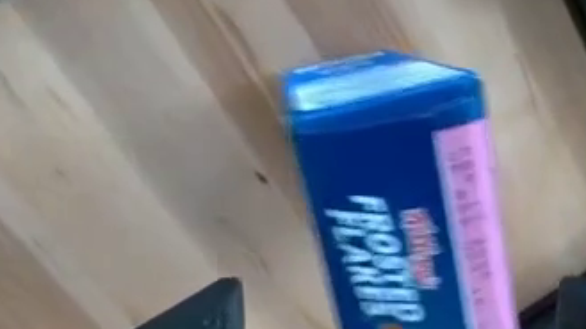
Compute the depth of the spot at pixel (513, 45) in camera coordinates. Reply in plain English. Answer: The distance between the lens and the spot at pixel (513, 45) is 23.9 cm.
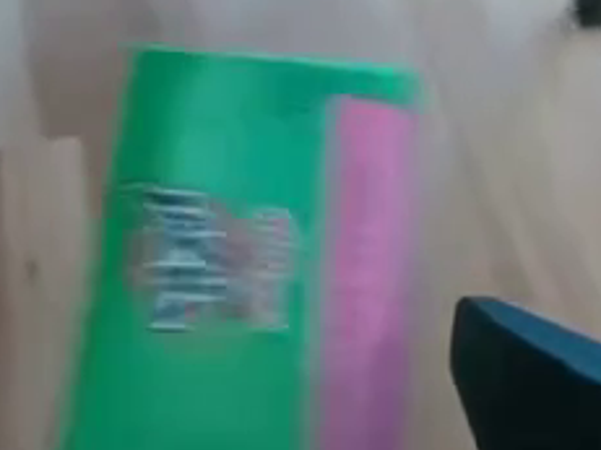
Compute the depth of the spot at pixel (11, 19) in camera coordinates. Reply in plain English. Answer: The distance between the lens and the spot at pixel (11, 19) is 26.3 cm.
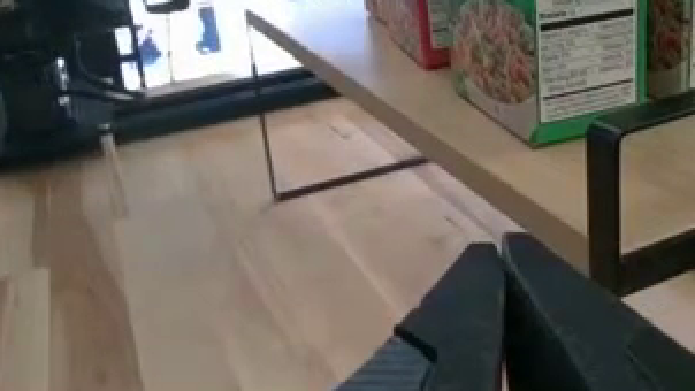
Compute the depth of the spot at pixel (58, 146) in camera coordinates. Reply in plain English. Answer: The distance between the lens and the spot at pixel (58, 146) is 70.8 cm.
